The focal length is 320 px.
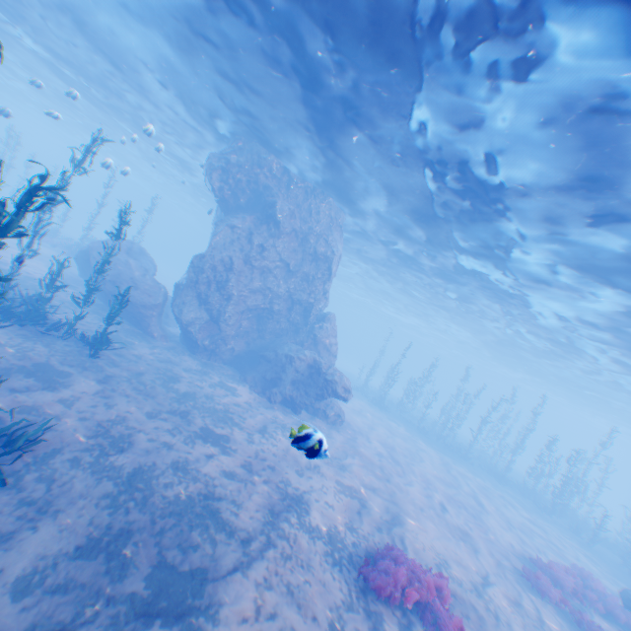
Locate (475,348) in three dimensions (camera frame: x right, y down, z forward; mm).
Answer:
(25343, 5225, 49906)

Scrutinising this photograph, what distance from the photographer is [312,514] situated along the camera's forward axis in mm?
9180

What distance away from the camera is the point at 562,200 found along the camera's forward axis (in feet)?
36.0

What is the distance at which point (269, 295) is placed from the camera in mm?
19625

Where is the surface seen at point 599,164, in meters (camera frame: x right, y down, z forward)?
(8.07, -4.29, 8.95)

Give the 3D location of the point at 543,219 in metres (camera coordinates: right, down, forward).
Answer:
(8.98, -3.78, 12.41)

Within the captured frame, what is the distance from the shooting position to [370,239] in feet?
82.8

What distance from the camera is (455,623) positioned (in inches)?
291

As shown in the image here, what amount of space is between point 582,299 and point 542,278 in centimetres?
239

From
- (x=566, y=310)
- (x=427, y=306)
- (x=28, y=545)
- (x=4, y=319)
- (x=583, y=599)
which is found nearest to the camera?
(x=28, y=545)

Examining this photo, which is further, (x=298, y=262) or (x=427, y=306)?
(x=427, y=306)

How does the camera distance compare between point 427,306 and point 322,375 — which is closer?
point 322,375

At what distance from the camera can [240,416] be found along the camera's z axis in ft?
43.1

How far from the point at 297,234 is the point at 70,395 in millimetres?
14756

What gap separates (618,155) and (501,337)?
29.6 meters

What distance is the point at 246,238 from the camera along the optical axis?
739 inches

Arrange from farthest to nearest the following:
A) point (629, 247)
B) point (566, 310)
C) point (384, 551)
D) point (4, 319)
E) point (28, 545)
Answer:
point (566, 310) → point (629, 247) → point (4, 319) → point (384, 551) → point (28, 545)

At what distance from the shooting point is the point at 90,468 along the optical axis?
7.18m

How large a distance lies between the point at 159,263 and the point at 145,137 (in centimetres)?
3760

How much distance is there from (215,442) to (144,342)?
811 cm

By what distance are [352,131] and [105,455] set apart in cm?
1411

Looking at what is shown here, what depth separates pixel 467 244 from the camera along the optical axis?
693 inches

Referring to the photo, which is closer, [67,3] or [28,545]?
[28,545]
